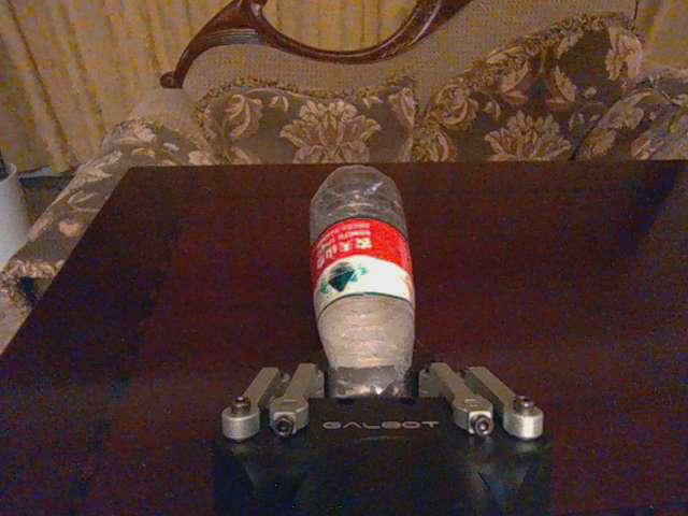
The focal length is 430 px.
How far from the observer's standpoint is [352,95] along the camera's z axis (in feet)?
4.492

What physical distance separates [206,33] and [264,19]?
0.197 metres

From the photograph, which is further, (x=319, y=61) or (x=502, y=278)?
(x=319, y=61)

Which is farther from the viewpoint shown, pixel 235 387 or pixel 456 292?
pixel 456 292

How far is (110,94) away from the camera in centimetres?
192.0

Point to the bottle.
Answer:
(361, 282)

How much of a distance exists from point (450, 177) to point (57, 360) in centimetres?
38.2

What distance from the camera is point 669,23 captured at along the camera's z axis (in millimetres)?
2077

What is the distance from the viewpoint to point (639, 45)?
1.345m

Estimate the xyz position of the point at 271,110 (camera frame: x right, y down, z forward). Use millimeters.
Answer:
(-226, -460, 1276)

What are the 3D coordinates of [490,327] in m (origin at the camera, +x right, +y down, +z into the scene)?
(0.098, 0.044, 0.285)

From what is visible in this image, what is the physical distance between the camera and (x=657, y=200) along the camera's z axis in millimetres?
433

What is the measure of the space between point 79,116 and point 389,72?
1.475m

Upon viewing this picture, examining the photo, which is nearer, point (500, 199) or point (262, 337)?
point (262, 337)

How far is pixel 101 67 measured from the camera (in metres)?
1.857

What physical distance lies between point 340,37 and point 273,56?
668 millimetres

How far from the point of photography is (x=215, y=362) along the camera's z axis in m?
0.262

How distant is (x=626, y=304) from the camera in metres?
0.305
